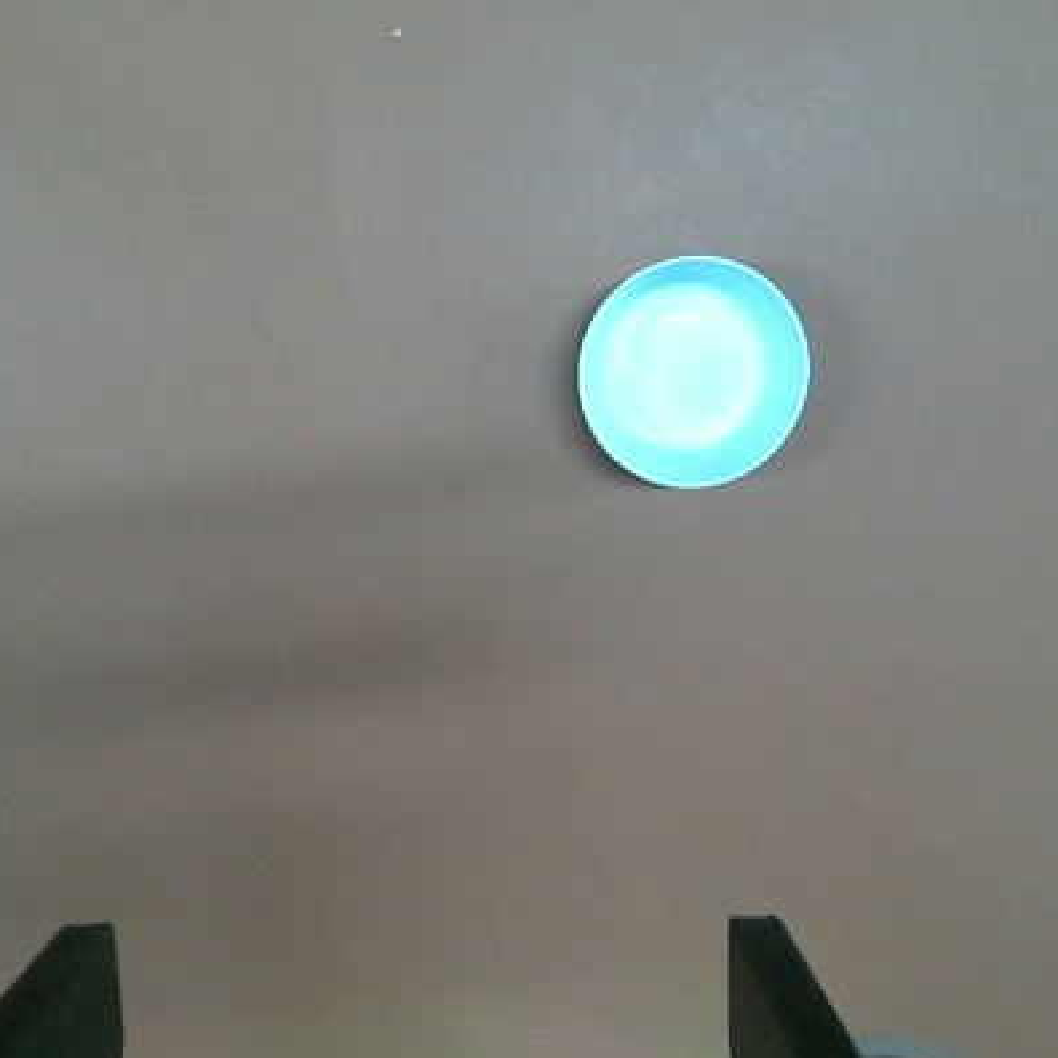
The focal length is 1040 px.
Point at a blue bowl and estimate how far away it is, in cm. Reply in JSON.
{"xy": [695, 367], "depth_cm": 57.1}
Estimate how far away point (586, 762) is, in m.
0.640
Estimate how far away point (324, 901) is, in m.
0.676
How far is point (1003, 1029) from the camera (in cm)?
67.1
